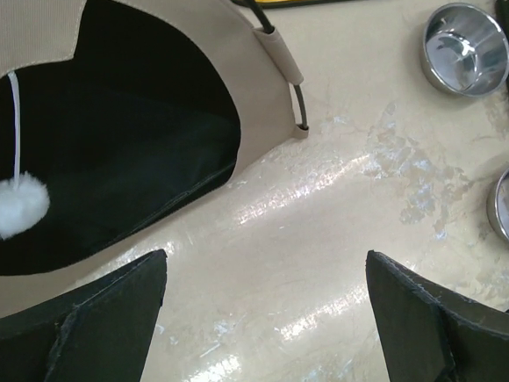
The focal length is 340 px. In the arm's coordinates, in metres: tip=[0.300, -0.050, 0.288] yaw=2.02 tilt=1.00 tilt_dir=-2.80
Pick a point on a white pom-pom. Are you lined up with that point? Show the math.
White pom-pom: pixel (24, 204)
Going straight down, the gripper lands at: (237, 255)
Offset right in the image ≈ -0.237 m
Offset up in the image ≈ 0.055 m
Image right, in the arm's axes = (cos(yaw), sin(yaw)) = (cos(2.02), sin(2.02)) = (-0.434, 0.901)
Image up, in the arm's axes = (-sin(yaw), cos(yaw)) = (-0.901, -0.434)
Move = offset right * image right + offset up * image up = -0.237 * (-0.434, 0.901) + 0.055 * (-0.901, -0.434) = (0.053, -0.237) m
New position = tip + move = (0.300, -0.050) + (0.053, -0.237) = (0.353, -0.287) m
Distance to move = sqrt(0.053^2 + (-0.237)^2) = 0.243 m
Lined up (within 0.02 m)? 0.243 >= 0.02, so no
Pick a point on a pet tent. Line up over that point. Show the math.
Pet tent: pixel (154, 91)
Going straight down, the gripper lands at: (237, 255)
Offset right in the image ≈ -0.106 m
Offset up in the image ≈ 0.197 m
Image right, in the arm's axes = (cos(yaw), sin(yaw)) = (cos(2.02), sin(2.02)) = (-0.434, 0.901)
Image up, in the arm's axes = (-sin(yaw), cos(yaw)) = (-0.901, -0.434)
Move = offset right * image right + offset up * image up = -0.106 * (-0.434, 0.901) + 0.197 * (-0.901, -0.434) = (-0.131, -0.181) m
New position = tip + move = (0.300, -0.050) + (-0.131, -0.181) = (0.169, -0.231) m
Distance to move = sqrt((-0.131)^2 + (-0.181)^2) = 0.223 m
Lined up before the move (within 0.02 m)? 0.223 >= 0.02, so no
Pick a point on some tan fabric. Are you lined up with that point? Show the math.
Tan fabric: pixel (37, 19)
Going straight down, the gripper lands at: (237, 255)
Offset right in the image ≈ -0.119 m
Offset up in the image ≈ 0.124 m
Image right, in the arm's axes = (cos(yaw), sin(yaw)) = (cos(2.02), sin(2.02)) = (-0.434, 0.901)
Image up, in the arm's axes = (-sin(yaw), cos(yaw)) = (-0.901, -0.434)
Move = offset right * image right + offset up * image up = -0.119 * (-0.434, 0.901) + 0.124 * (-0.901, -0.434) = (-0.060, -0.161) m
New position = tip + move = (0.300, -0.050) + (-0.060, -0.161) = (0.240, -0.211) m
Distance to move = sqrt((-0.060)^2 + (-0.161)^2) = 0.172 m
Lined up (within 0.02 m)? 0.172 >= 0.02, so no
